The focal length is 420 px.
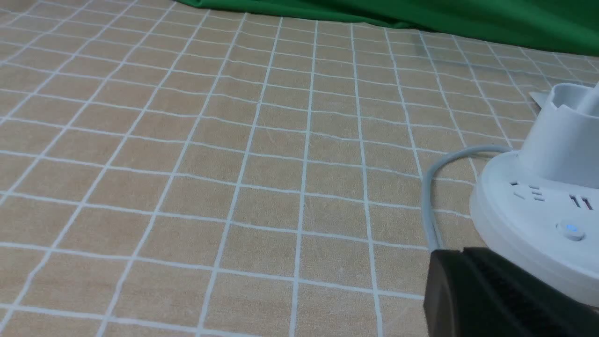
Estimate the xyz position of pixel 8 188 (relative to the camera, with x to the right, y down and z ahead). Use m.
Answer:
(-0.201, 0.010, 0.291)

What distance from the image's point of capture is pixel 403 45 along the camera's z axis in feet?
1.88

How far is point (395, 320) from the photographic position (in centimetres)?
24.6

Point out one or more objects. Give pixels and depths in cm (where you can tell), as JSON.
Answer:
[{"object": "lit button", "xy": [569, 229], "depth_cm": 27.2}, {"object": "cord", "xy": [428, 186]}]

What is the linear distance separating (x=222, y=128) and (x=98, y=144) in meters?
0.10

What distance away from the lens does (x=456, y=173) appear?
14.24 inches

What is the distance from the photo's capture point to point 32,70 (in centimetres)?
41.3

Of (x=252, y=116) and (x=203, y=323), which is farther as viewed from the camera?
(x=252, y=116)

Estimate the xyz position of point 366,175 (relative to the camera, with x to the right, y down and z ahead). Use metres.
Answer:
(0.053, 0.001, 0.346)

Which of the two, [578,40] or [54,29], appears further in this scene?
[578,40]

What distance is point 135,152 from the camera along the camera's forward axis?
0.34 metres

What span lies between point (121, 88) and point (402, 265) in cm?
30.6

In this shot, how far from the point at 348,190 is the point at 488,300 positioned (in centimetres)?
23.7

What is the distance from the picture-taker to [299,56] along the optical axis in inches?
19.98

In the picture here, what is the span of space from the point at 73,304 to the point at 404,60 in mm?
449

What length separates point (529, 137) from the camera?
1.061 feet

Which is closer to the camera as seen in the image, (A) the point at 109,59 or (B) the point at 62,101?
(B) the point at 62,101

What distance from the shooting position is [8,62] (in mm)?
420
